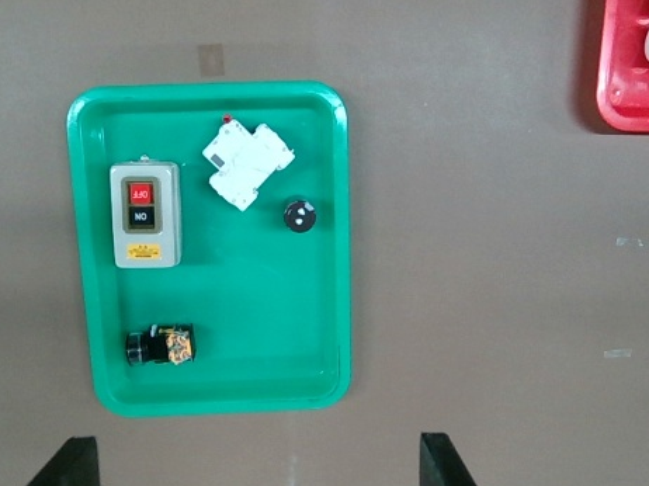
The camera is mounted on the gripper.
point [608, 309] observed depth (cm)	60.8
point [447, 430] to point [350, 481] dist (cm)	12.4
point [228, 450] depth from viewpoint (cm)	60.0
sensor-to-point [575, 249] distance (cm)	59.1
